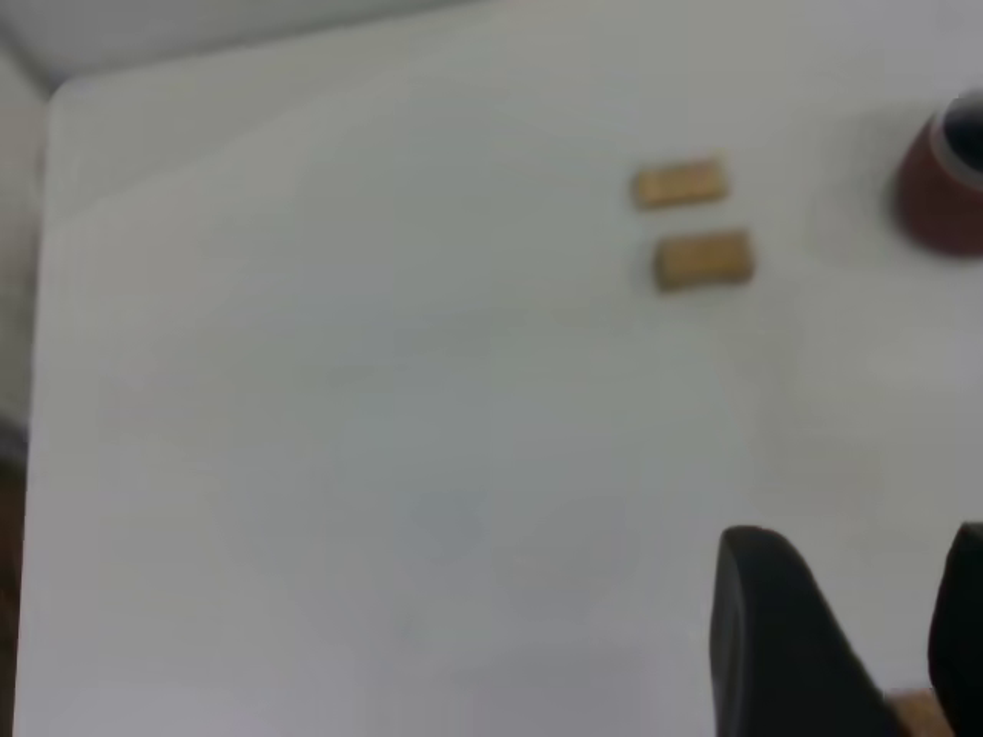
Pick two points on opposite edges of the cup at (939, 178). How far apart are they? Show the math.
Physical span ≈ 9.5 cm
Edges: (939, 112), (939, 251)
Span in pixels = 251 - 112 = 139 px
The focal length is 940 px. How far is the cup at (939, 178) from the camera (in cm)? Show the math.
Depth = focal length × physical span / span in pixels = 940 × 9.5 / 139 = 64.2 cm
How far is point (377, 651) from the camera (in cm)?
59.4
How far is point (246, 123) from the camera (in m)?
0.751
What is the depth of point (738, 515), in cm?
60.0
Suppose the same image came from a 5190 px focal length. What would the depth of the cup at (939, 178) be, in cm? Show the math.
Depth = focal length × physical span / span in pixels = 5190 × 9.5 / 139 = 354.7 cm
